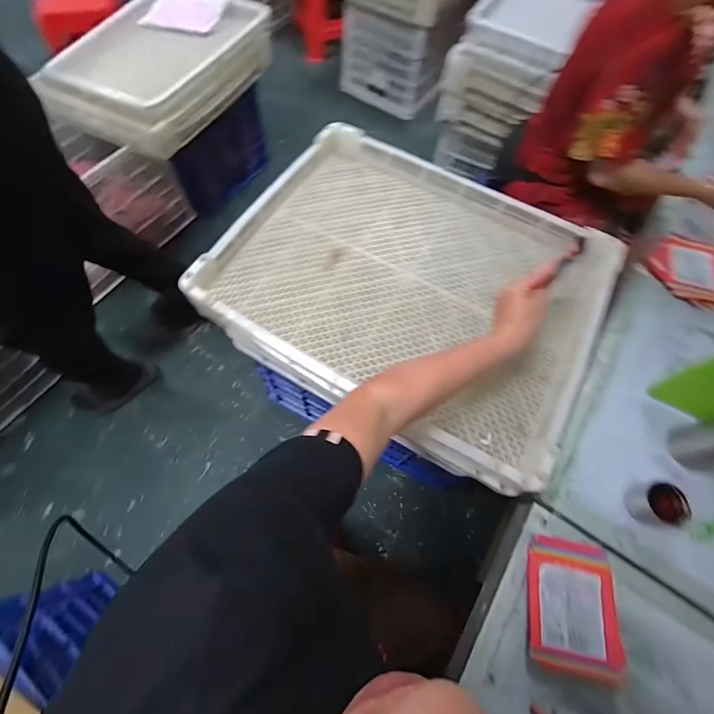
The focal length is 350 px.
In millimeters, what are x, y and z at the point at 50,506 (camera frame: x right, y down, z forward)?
(-935, 457, 1054)

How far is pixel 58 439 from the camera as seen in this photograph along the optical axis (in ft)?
3.680

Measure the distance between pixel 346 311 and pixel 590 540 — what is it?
50.7 cm

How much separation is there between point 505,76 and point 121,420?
1.632 m

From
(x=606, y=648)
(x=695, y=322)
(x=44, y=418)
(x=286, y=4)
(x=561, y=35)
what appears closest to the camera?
(x=606, y=648)

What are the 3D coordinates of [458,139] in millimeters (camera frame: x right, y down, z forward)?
(386, -828, 1316)

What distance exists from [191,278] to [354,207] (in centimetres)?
35.7

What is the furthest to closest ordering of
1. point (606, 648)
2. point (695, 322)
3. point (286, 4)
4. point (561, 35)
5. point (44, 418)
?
point (286, 4)
point (44, 418)
point (561, 35)
point (695, 322)
point (606, 648)

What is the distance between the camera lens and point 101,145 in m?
1.291

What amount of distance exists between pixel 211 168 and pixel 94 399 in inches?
40.47

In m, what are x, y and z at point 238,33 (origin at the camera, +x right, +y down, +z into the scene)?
(-0.396, -1.081, 1.127)

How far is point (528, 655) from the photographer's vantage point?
1.524 ft

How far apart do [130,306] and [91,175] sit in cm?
43.9

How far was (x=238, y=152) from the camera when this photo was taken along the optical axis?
149.9cm

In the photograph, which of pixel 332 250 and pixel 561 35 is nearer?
pixel 332 250

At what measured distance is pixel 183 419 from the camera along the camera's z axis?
1198 millimetres

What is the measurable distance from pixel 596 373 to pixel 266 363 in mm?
652

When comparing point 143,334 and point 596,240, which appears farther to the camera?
point 143,334

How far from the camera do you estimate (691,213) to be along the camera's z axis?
786 mm

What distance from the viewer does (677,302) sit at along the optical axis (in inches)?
25.70

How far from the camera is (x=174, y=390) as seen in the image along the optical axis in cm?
122.3

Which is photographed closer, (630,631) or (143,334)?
(630,631)

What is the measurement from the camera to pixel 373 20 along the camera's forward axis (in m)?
1.568
